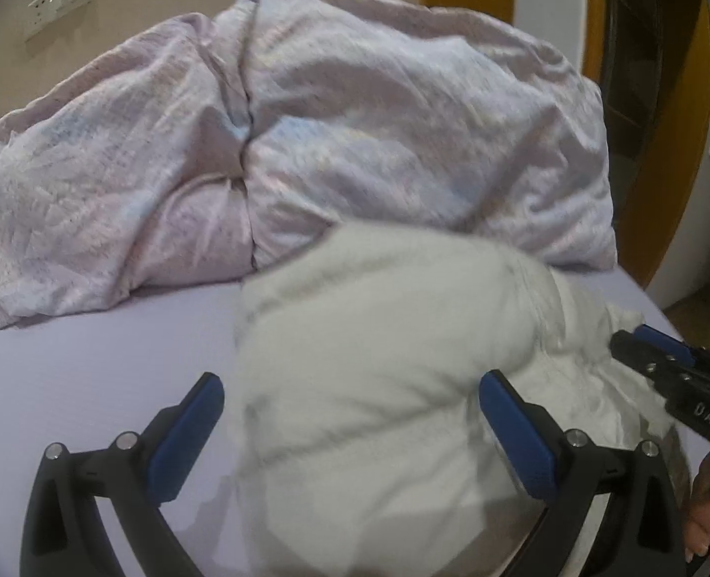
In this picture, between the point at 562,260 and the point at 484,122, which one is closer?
the point at 484,122

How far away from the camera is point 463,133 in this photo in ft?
0.94

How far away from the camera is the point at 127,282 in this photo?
0.28 meters

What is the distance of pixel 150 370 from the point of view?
207 millimetres

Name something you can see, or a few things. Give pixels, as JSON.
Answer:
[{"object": "bed sheet", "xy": [80, 378]}]

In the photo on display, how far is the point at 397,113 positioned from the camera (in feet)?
0.94

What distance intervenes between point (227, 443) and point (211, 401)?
10.5 centimetres

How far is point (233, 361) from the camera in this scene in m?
0.23

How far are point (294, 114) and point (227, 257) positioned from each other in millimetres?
175

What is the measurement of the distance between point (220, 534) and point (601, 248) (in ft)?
1.89

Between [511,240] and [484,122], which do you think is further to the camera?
[511,240]

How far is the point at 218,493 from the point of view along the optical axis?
0.14 m

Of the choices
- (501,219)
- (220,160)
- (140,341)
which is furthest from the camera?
(501,219)

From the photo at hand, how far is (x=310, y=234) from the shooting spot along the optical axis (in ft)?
1.03

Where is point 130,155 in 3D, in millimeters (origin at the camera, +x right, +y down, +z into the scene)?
(-246, -147, 247)

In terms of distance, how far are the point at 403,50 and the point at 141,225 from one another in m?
0.34

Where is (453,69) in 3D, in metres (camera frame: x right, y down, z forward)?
(0.109, -0.240, 0.261)

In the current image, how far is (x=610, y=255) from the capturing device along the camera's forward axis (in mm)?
390
